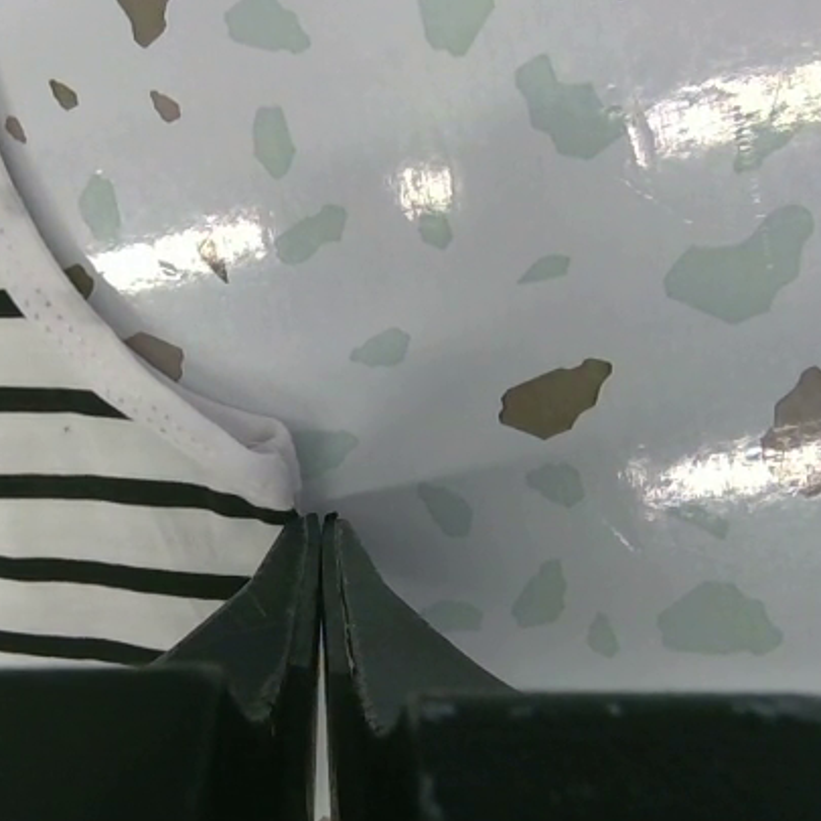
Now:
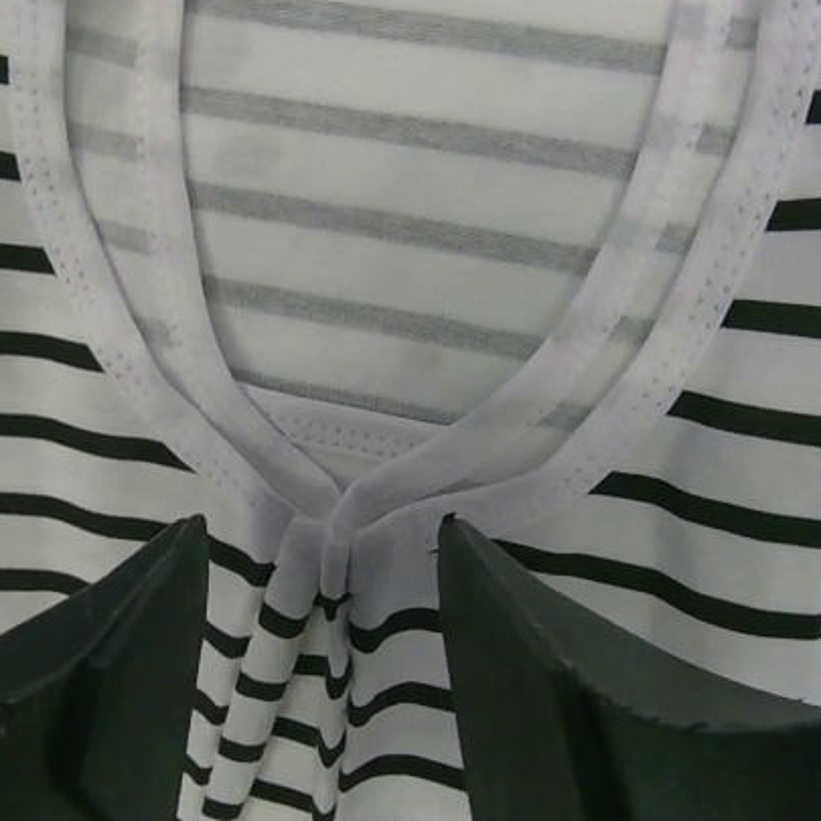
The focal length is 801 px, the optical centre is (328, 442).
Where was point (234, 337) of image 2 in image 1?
out of view
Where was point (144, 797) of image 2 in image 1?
on the gripper
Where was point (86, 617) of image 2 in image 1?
on the gripper
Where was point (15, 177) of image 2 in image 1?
out of view
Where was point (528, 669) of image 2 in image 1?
on the gripper
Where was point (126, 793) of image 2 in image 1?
on the gripper
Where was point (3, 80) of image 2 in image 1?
out of view
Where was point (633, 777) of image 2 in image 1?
on the gripper
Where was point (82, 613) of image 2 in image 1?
on the gripper
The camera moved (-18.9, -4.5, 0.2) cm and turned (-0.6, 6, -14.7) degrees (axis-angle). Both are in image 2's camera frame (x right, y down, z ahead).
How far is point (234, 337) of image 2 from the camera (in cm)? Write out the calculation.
Match in image 1: out of view, so can't triangulate
Depth by eye ~ 17.0 cm
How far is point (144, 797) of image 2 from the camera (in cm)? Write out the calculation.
Match in image 1: it moves with the camera, so can't triangulate
Depth by eye ~ 9.7 cm
